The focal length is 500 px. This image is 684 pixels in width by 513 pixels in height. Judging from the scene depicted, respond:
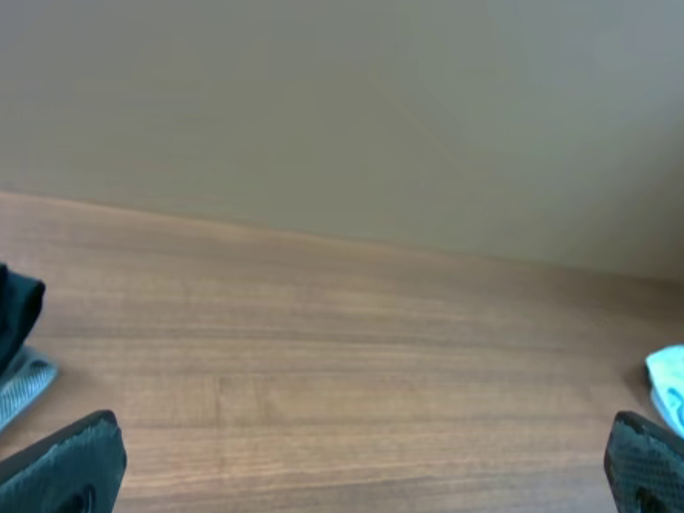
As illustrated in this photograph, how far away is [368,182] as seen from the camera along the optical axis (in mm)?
646

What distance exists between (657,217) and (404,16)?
0.57 meters

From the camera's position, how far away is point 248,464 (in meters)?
0.33

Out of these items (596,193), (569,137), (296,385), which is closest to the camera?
(296,385)

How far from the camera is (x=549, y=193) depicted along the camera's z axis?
2.385ft

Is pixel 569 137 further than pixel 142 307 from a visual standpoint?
Yes

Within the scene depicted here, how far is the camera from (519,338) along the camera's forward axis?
0.57 metres

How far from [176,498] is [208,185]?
385 mm

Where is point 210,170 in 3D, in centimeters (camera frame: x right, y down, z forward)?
(-15.2, -10.0, 58.8)

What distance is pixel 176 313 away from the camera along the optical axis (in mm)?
443

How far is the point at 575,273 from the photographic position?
32.05 inches

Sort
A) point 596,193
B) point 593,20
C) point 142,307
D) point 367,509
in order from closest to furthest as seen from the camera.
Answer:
point 367,509 → point 142,307 → point 593,20 → point 596,193

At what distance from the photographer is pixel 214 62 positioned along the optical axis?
52.9 centimetres

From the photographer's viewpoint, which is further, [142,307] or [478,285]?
[478,285]

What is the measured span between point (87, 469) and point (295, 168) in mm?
546

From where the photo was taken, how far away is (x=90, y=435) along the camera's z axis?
87 mm

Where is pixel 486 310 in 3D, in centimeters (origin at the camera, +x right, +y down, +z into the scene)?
(17.8, 6.6, 60.6)

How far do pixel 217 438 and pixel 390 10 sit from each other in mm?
460

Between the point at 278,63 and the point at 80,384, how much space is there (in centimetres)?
37.1

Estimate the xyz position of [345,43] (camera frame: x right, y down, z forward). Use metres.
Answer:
(0.005, -0.233, 0.549)

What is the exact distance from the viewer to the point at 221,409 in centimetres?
36.0

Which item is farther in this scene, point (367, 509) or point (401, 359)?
point (401, 359)

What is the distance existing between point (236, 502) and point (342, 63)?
45.0cm
